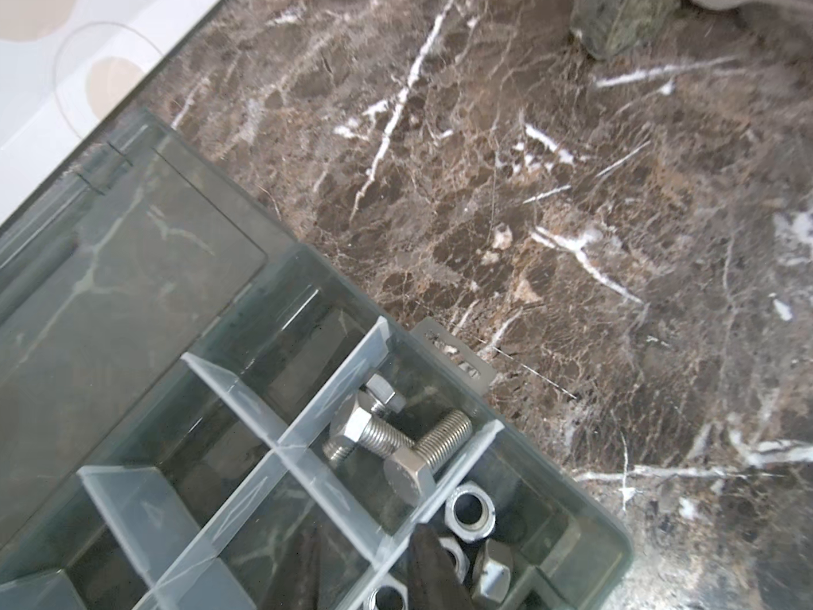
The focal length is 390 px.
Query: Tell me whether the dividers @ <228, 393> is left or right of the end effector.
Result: left
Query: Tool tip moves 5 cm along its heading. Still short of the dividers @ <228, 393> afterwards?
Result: Yes.
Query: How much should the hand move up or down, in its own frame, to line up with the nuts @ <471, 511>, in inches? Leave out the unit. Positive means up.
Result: -3.2
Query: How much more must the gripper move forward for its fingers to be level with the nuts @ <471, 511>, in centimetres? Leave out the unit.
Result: 7.5
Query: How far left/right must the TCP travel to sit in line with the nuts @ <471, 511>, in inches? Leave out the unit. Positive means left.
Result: -2.2
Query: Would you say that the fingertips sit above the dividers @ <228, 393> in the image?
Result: No.
